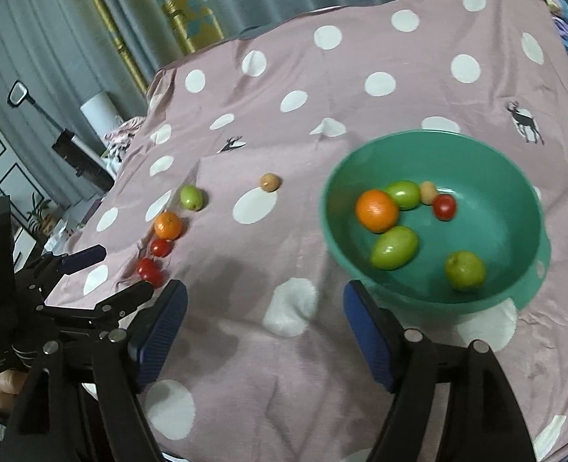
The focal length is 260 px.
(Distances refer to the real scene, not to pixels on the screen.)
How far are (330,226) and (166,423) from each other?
25.4 cm

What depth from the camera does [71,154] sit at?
3.366 ft

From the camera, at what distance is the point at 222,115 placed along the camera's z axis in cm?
63.0

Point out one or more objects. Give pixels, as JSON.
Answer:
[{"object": "bowl", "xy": [516, 179]}]

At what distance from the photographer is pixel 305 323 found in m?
0.193

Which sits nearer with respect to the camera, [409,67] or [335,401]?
[335,401]

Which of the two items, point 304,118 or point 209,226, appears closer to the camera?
point 209,226

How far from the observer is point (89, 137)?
1236 millimetres

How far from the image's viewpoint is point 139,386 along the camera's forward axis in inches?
2.35

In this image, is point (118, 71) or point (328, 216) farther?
point (118, 71)

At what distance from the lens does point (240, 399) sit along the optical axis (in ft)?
0.619

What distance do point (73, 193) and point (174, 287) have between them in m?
2.468

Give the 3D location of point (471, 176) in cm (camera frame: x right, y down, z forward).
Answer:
(21.0, -5.6, 22.2)

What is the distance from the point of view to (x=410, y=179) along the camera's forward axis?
0.897ft

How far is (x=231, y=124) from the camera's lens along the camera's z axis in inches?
22.98

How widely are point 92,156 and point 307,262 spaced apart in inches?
60.50

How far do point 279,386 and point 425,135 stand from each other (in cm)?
28.9

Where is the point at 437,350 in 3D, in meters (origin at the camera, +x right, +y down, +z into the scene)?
(0.055, 0.043, 0.071)
